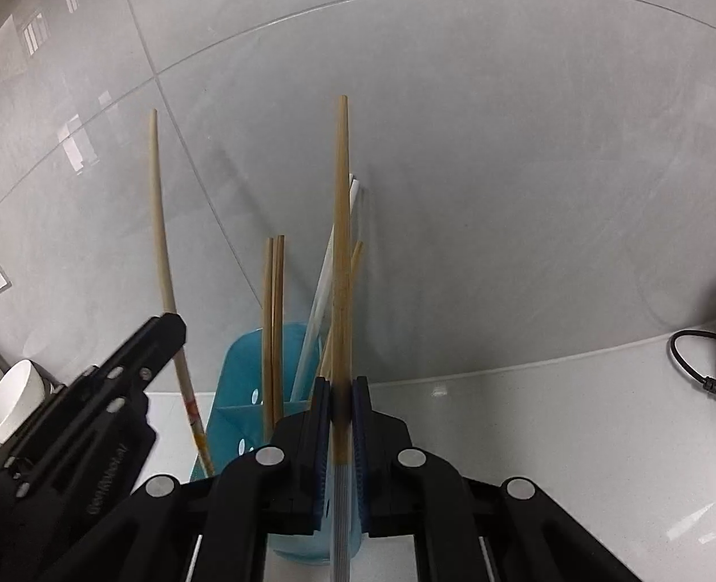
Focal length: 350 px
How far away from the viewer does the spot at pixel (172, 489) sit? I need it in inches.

2.4 in

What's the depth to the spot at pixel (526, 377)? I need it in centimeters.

32.1 cm

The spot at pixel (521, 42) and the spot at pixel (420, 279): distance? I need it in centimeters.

18.8 cm

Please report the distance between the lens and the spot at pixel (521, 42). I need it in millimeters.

152 mm

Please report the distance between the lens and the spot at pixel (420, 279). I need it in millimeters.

270 mm

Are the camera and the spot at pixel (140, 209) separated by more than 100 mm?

yep

